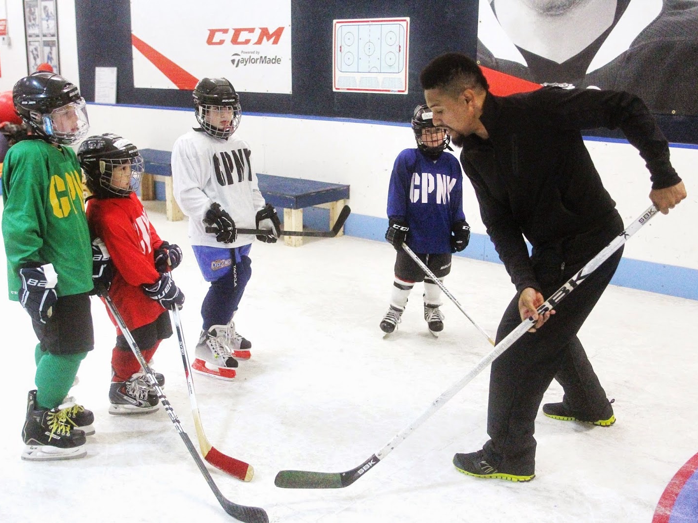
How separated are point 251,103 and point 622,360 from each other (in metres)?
3.92

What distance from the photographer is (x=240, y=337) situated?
10.3 feet

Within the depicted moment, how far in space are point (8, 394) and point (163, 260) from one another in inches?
32.9

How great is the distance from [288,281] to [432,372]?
1.50m

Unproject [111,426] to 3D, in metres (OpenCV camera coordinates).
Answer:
(-0.83, 0.58, 2.48)

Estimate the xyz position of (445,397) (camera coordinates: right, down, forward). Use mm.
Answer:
(284, 400, 2074)

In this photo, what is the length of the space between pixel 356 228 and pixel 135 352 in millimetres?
3157

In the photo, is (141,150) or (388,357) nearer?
(388,357)

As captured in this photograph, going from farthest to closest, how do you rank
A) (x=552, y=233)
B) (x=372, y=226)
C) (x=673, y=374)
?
(x=372, y=226), (x=673, y=374), (x=552, y=233)

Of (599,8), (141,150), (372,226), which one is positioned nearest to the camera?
(599,8)

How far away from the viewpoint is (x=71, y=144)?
219 cm

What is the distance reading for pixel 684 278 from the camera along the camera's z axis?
396 centimetres

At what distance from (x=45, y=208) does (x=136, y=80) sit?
16.6ft

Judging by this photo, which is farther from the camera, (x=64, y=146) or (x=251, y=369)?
(x=251, y=369)

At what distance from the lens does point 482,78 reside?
1.87m

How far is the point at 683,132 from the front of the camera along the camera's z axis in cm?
394

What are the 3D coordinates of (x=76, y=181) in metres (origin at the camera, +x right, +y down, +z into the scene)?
(-0.86, -0.25, 2.23)

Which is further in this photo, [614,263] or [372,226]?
[372,226]

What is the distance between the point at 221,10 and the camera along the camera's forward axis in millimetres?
5947

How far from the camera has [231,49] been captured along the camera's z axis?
19.5 ft

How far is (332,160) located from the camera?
5404mm

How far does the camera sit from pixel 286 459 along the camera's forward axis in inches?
88.7

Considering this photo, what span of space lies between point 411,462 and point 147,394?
1003 mm
